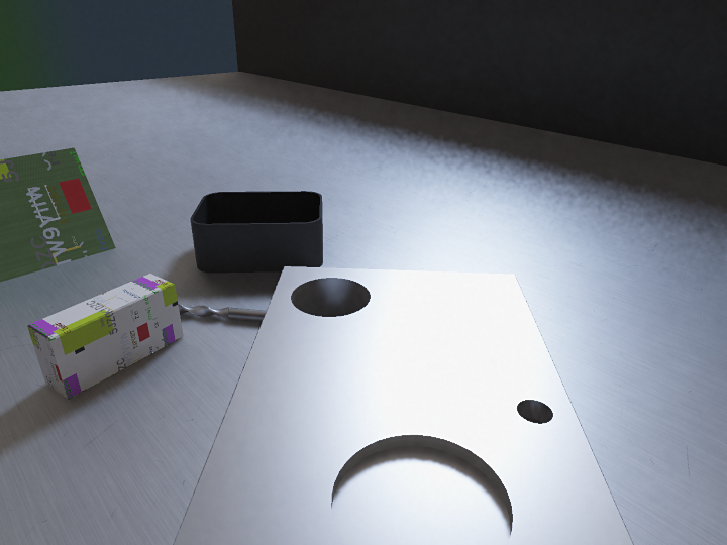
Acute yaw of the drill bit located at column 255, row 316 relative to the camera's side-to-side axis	8°
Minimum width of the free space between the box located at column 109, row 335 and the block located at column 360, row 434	89 millimeters
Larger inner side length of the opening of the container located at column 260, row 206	95 millimeters
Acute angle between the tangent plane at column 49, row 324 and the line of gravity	90°
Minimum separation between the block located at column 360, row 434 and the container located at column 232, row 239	143 millimeters
